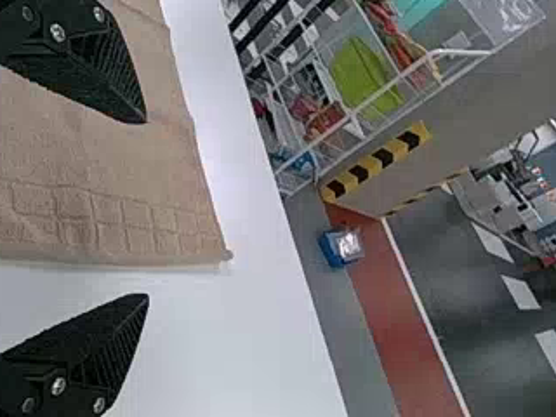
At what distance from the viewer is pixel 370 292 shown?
2393 mm

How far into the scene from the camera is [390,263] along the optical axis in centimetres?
285.1

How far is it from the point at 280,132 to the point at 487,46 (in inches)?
49.11

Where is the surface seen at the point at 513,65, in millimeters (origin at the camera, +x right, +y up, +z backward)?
(1207, 736, -1870)

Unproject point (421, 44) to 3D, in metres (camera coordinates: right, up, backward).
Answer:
(0.886, 1.015, -2.281)

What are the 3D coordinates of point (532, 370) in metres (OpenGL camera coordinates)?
(2.972, -1.899, -4.260)

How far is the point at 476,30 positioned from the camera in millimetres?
2039

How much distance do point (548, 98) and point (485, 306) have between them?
2820 mm

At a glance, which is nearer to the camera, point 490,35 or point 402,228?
point 490,35

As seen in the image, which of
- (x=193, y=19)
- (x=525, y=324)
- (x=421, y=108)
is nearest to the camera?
(x=193, y=19)

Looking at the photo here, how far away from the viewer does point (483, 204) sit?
6.253 meters

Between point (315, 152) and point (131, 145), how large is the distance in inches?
58.88

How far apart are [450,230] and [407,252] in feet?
6.469

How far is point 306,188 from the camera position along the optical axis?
2470mm

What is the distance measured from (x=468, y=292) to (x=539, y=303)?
4330 millimetres

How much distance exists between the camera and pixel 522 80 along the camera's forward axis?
196.1 cm

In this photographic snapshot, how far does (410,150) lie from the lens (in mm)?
2244

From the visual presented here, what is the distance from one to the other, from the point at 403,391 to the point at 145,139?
2164 mm

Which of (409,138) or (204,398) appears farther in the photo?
(409,138)

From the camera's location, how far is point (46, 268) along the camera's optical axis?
0.974ft

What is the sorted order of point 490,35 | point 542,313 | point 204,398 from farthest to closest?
1. point 542,313
2. point 490,35
3. point 204,398

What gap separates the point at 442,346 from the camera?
9.154 feet

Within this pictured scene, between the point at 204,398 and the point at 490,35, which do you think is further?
the point at 490,35
